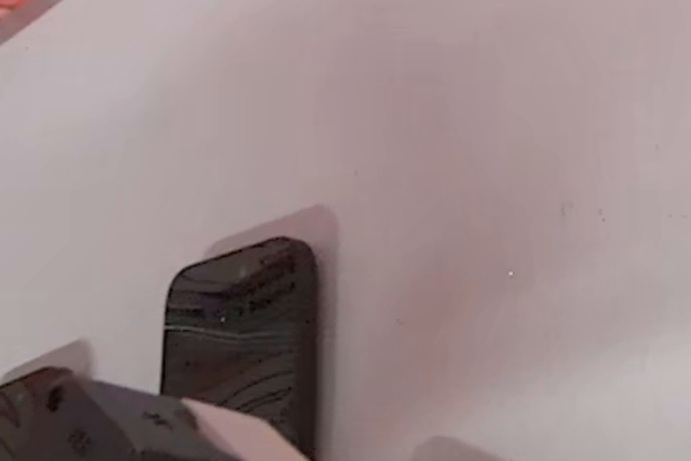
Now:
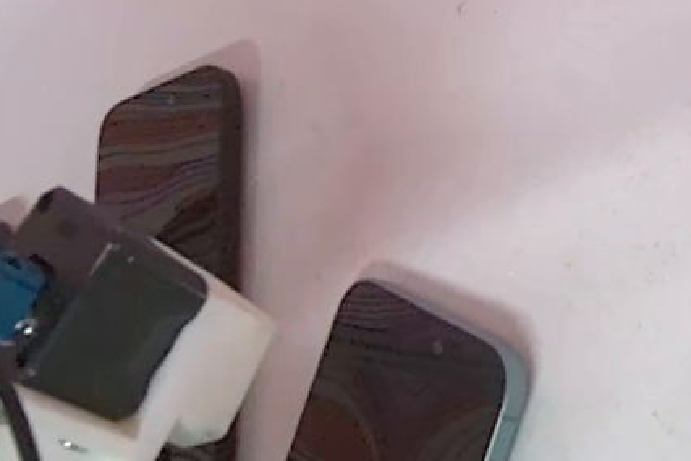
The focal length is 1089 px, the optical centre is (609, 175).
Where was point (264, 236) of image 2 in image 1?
[341, 413]
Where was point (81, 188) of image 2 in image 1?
[151, 342]
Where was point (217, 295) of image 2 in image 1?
moved
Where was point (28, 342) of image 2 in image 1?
moved
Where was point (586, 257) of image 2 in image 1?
out of view
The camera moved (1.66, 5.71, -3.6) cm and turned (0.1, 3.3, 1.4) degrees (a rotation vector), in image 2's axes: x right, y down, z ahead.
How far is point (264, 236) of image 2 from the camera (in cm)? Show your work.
Same point in image 1: (341, 413)
Lens distortion: small, but non-square pixels can throw off triangulation
Estimated depth ≈ 35.8 cm
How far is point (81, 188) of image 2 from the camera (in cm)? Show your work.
Same point in image 1: (151, 342)
Lens distortion: small, but non-square pixels can throw off triangulation
Estimated depth ≈ 42.3 cm
